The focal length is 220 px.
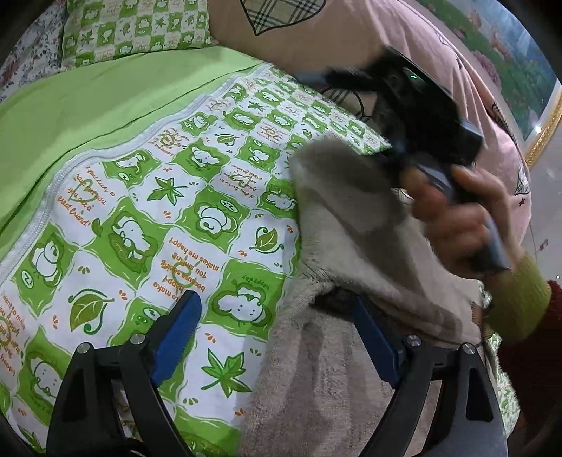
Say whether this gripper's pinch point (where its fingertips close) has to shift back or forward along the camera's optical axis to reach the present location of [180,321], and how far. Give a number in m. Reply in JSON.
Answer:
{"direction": "back", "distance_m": 0.046}

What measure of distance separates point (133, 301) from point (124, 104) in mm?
215

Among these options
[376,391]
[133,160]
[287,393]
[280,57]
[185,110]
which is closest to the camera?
[287,393]

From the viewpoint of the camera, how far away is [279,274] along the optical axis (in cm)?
15.3

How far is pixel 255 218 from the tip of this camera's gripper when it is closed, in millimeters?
66

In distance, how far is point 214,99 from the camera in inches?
9.46

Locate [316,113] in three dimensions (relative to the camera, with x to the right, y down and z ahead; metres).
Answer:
(0.073, -0.226, 0.355)

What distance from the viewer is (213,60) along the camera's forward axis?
0.31m

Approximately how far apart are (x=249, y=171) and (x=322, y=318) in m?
0.14

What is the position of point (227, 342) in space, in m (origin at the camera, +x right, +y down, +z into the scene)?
(-0.028, 0.060, 0.108)

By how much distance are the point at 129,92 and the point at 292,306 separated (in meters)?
0.29

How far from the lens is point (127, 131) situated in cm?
15.0

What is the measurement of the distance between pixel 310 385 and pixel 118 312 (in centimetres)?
11.4

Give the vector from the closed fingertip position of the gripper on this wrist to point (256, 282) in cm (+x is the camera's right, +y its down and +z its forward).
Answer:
(-1.3, -0.3, 1.0)

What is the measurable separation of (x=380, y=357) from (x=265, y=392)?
0.06 m

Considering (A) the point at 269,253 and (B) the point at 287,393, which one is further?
(A) the point at 269,253

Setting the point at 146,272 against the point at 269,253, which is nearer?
the point at 146,272

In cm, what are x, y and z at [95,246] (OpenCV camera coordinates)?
(-10.3, 0.6, 9.1)

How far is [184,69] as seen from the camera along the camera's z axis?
0.26 m

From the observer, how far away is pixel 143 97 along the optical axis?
184 mm

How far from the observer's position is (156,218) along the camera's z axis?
0.13 metres

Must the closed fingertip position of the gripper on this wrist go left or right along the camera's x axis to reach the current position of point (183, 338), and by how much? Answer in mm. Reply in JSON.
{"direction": "left", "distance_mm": 42}

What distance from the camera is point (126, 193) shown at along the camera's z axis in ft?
0.40

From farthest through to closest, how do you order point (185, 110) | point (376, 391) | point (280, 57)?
point (280, 57) → point (185, 110) → point (376, 391)

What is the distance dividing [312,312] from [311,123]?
0.975ft

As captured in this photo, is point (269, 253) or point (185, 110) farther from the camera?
point (185, 110)

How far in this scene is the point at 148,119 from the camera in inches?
6.78
